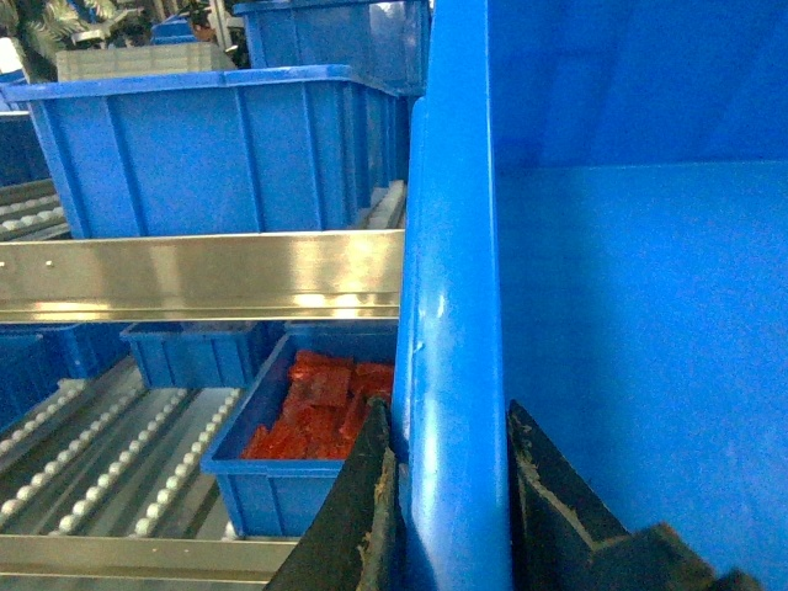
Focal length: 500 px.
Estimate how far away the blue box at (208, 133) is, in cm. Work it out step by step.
Physical span ≈ 15.8 cm
Edge pixels: (205, 73), (213, 233)
Apparent span = √((213 - 205)² + (233 - 73)²) = 160 px
Depth = focal length · physical span / apparent span = 500 · 15.8 / 160 = 49.4 cm
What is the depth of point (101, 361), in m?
1.42
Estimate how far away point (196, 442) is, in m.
1.10
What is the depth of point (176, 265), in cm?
54.1
